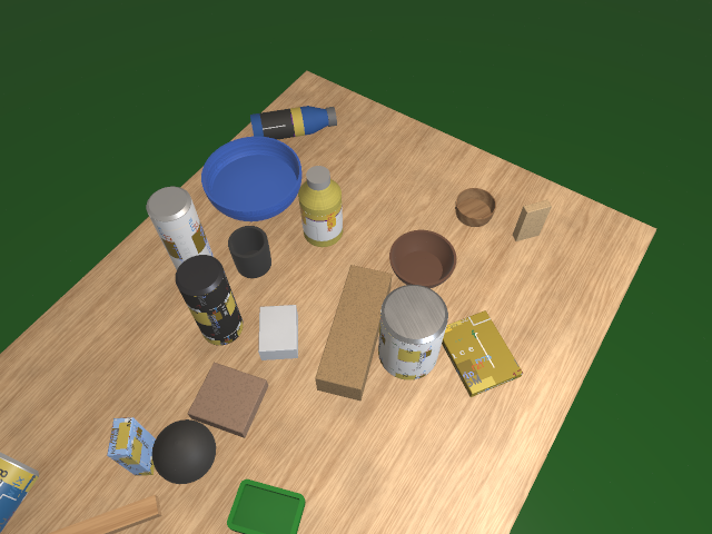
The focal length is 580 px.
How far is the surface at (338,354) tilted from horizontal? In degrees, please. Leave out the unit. 0
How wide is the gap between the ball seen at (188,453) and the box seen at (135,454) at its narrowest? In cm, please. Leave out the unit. 0.8
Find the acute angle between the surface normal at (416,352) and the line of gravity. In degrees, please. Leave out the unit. 90
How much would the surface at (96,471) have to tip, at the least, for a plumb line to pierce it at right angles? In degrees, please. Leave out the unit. 0
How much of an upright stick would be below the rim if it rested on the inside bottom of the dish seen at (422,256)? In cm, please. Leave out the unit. 2.9
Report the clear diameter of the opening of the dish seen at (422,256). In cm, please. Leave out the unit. 8.2
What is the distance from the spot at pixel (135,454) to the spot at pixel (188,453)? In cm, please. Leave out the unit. 5.4
